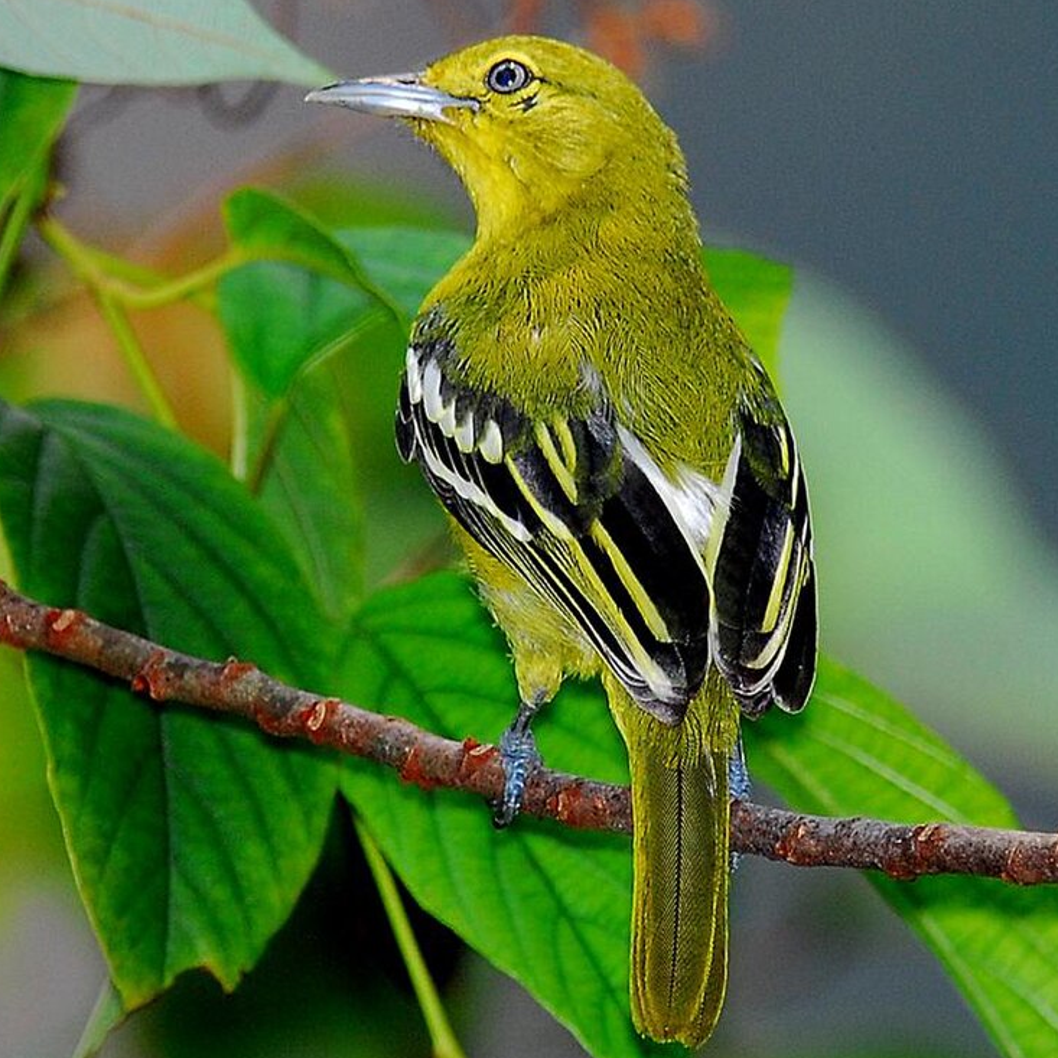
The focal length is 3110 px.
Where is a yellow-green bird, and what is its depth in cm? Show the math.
Pixel: (611, 465)
Endpoints: (516, 36), (706, 1037)
Size in the image = √((706 − 516)² + (1037 − 36)²) = 1019 px
Real size ≈ 11.8 cm
Distance = focal length × real size / size in the image = 3110 × 11.8 / 1019 = 36.0 cm
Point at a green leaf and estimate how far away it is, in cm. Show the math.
Pixel: (145, 761)
Endpoints: (101, 409), (225, 985)
Size in the image = √((225 − 101)² + (985 − 409)²) = 589 px
Real size ≈ 6.6 cm
Distance = focal length × real size / size in the image = 3110 × 6.6 / 589 = 34.8 cm
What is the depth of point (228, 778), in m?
0.347
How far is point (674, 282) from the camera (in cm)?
37.5
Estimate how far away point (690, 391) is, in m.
0.361
